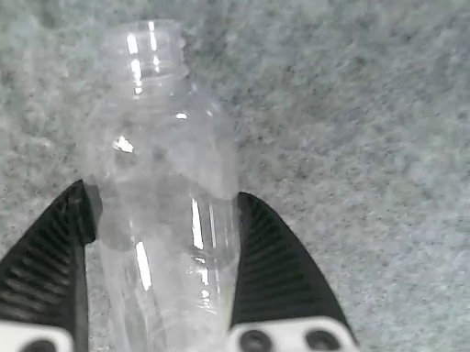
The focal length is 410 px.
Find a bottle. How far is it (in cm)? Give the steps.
Position in the image: (162, 177)
Edges: (87, 187), (237, 185)
Span in pixels = √((237 - 87)² + (187 - 185)²) = 150 px
Physical span ≈ 4.7 cm
Depth = focal length × physical span / span in pixels = 410 × 4.7 / 150 = 12.8 cm
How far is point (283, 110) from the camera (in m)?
0.130
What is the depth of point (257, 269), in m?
0.094
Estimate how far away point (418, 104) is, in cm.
13.1
